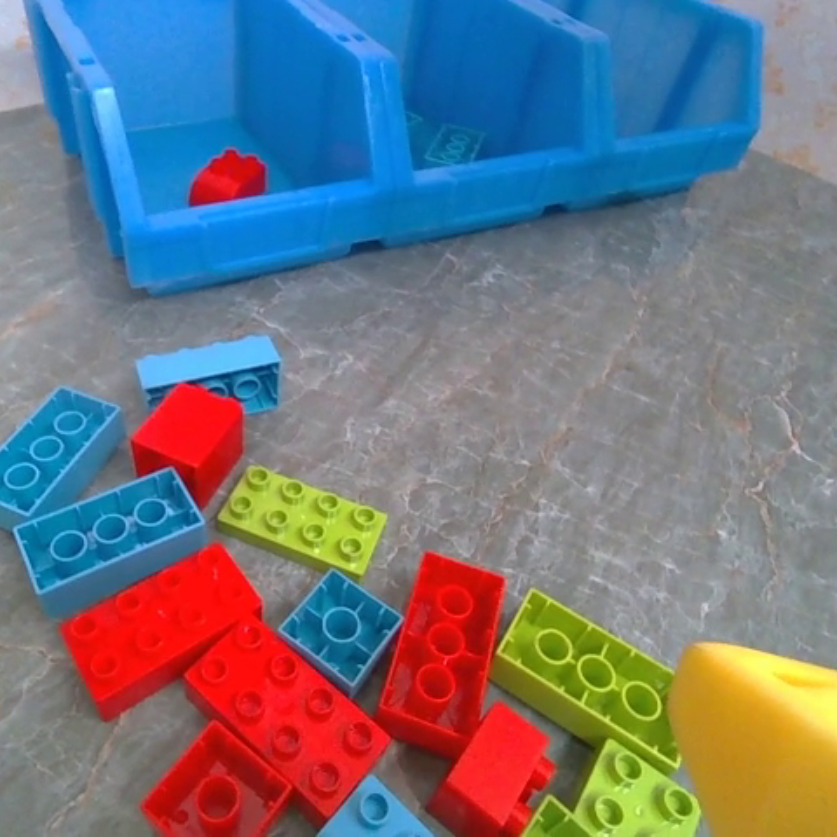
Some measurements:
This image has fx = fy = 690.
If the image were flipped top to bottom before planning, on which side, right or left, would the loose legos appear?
left
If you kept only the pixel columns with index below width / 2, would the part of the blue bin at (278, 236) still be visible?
yes
